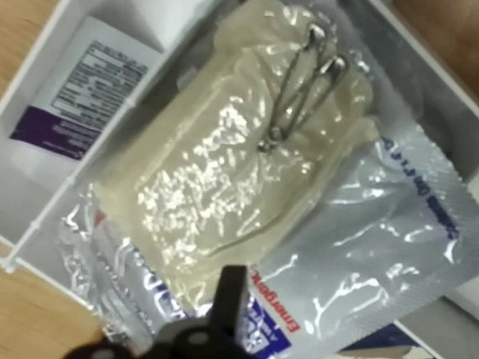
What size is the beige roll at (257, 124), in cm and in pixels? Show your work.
Physical size ≈ 9.6 cm
Edges: (140, 250), (336, 40)
Size in pixels = sqrt((336 - 140)^2 + (250 - 40)^2) = 287 px
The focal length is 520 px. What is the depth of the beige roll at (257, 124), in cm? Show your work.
Distance from the camera = focal length * physical size / size in pixels = 520 * 9.6 / 287 = 17.4 cm
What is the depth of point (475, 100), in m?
0.189
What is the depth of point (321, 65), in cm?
15.4
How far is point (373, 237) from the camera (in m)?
0.171
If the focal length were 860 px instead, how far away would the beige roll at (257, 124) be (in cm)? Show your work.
Distance from the camera = focal length * physical size / size in pixels = 860 * 9.6 / 287 = 28.8 cm
